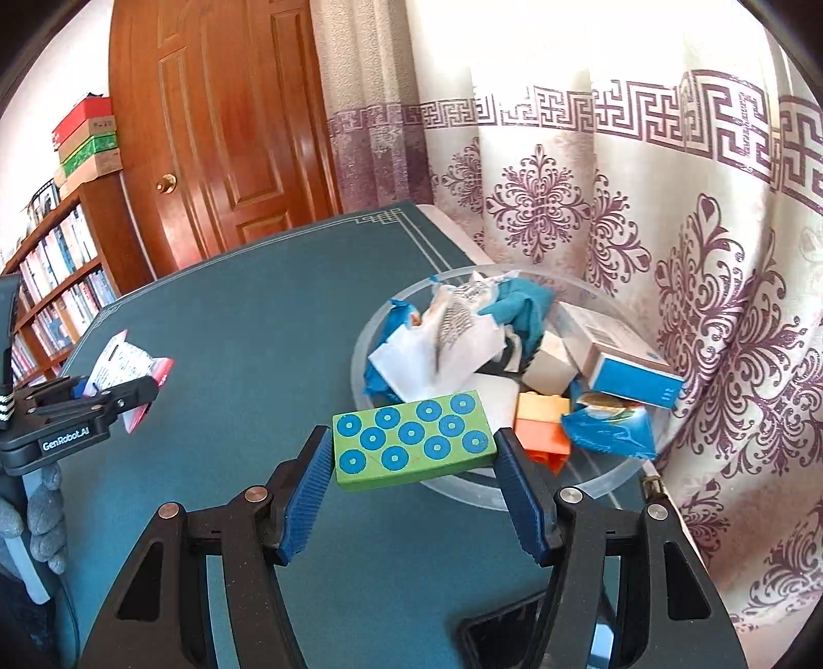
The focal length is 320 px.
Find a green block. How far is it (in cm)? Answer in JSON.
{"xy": [412, 446], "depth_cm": 11.1}
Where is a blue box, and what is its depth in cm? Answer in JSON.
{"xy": [636, 381], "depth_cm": 13.6}
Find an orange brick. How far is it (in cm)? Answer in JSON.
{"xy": [543, 430], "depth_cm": 15.6}
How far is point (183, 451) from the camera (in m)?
0.204
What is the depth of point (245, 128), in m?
0.726
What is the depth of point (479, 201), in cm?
49.4
